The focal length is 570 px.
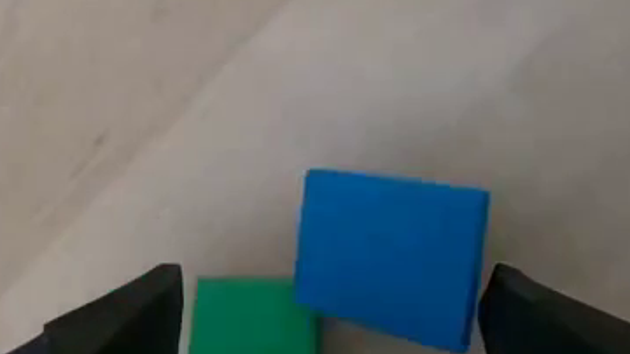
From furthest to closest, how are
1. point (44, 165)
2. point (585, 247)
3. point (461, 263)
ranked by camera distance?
point (44, 165), point (585, 247), point (461, 263)

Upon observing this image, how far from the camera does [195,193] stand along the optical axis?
0.457ft

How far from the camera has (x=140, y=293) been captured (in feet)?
0.287

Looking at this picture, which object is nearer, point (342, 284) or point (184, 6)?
point (342, 284)

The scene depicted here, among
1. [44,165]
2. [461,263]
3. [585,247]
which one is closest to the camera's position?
[461,263]

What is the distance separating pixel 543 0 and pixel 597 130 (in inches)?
1.19

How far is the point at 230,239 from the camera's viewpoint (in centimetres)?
13.8

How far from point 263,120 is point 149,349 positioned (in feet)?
0.221

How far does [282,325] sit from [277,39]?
0.066 m

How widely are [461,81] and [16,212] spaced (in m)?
0.118

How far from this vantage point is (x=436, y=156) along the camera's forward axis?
130 mm

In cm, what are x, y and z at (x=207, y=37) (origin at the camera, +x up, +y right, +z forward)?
(3.4, -2.6, 13.8)

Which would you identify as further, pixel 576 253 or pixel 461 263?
pixel 576 253

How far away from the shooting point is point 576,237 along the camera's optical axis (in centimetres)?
12.5

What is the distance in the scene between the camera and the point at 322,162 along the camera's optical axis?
0.134 metres

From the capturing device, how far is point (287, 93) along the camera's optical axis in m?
0.135

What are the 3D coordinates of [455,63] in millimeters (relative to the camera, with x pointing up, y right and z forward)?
(25, 31, 129)

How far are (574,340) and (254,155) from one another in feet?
0.267

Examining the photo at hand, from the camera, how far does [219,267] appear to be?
139 mm

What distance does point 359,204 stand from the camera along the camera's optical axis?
10.9 cm

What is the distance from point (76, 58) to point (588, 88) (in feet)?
0.400

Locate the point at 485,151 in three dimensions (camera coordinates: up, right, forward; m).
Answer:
(0.006, 0.038, 0.128)
